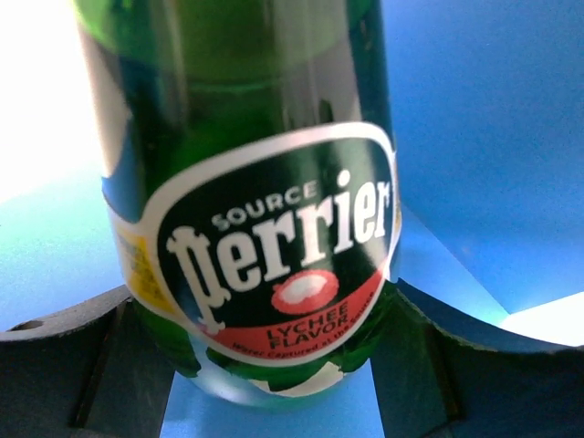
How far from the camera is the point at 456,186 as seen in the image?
0.534ft

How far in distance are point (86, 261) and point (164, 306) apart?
0.400ft

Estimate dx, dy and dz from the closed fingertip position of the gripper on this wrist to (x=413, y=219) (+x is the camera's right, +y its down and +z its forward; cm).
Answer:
(7.4, -1.9, 4.7)

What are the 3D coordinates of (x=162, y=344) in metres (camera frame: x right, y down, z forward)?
(-0.032, 0.031, 0.089)

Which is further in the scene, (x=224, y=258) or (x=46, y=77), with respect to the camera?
(x=46, y=77)

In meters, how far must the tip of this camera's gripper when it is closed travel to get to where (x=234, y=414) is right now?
0.07

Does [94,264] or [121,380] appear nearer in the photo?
[121,380]

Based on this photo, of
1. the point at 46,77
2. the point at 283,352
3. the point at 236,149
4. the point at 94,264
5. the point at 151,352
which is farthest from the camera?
the point at 46,77

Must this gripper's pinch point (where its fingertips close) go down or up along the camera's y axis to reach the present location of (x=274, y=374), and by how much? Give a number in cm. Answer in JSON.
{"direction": "down", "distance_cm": 2.0}

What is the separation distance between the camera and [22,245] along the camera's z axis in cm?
17.8

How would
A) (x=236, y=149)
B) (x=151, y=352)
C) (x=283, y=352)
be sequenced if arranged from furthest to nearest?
(x=151, y=352)
(x=283, y=352)
(x=236, y=149)

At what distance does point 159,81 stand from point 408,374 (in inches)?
3.37

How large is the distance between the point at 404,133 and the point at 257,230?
0.13 meters

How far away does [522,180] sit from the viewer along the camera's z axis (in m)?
0.13

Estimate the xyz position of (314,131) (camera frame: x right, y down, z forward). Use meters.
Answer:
(0.004, -0.016, 0.064)

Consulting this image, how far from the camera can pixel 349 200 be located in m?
0.07

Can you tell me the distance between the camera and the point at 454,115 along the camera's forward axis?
143 mm

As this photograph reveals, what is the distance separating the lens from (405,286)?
0.351ft

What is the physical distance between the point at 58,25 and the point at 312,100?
265 millimetres

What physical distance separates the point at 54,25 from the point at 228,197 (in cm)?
26.6

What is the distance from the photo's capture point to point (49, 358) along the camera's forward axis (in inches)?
2.41

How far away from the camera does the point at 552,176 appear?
0.405 ft

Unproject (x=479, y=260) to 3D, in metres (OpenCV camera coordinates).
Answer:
(0.093, 0.019, 0.175)

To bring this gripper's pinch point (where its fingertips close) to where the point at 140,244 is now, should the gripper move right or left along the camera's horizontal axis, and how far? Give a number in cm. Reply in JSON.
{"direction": "left", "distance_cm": 2.5}

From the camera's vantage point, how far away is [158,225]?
2.68 inches

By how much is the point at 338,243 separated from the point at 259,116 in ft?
0.10

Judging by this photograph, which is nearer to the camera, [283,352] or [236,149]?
[236,149]
